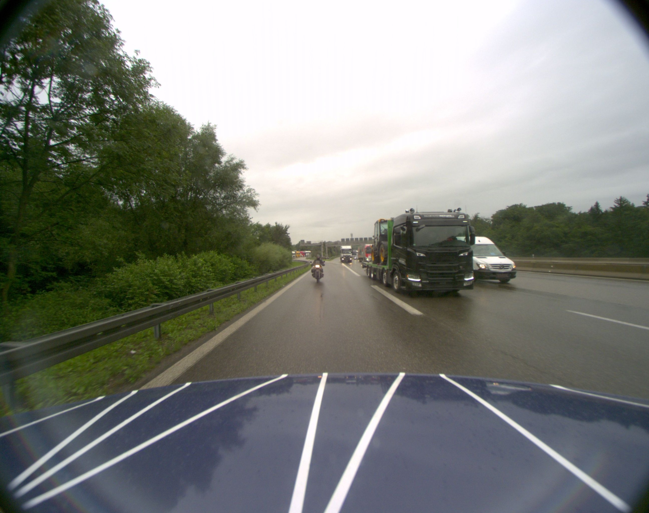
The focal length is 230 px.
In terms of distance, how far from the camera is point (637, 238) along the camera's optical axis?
69185mm

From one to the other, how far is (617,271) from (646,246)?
298 feet

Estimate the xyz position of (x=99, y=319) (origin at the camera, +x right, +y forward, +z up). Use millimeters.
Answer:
(-7905, 7946, -2114)

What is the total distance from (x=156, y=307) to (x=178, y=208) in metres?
11.6

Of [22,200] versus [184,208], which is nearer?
[22,200]

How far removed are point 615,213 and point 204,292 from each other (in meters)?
115

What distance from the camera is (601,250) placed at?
7195 cm

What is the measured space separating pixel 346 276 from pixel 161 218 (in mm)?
15302

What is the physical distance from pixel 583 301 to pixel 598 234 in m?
105

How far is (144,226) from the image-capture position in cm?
1764

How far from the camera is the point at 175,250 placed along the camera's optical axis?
18704mm

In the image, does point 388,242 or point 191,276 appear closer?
point 388,242

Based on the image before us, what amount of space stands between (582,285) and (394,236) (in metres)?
10.6

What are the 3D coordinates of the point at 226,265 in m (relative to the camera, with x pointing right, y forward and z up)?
(-7.68, 17.59, -0.50)

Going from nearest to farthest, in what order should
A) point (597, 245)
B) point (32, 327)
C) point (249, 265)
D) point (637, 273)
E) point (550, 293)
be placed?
point (32, 327) < point (550, 293) < point (637, 273) < point (249, 265) < point (597, 245)

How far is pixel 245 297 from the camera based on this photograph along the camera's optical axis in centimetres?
952

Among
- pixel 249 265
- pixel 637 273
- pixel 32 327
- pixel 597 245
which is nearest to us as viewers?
pixel 32 327

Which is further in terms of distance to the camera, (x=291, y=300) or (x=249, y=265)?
(x=249, y=265)

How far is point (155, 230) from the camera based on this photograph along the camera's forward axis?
18.0m

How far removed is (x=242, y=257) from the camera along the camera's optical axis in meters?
23.1

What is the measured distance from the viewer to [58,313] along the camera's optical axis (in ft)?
23.8

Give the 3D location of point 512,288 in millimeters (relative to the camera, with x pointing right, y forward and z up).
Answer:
(8623, 10528, -1353)

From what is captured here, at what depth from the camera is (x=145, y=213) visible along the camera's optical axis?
19304 millimetres
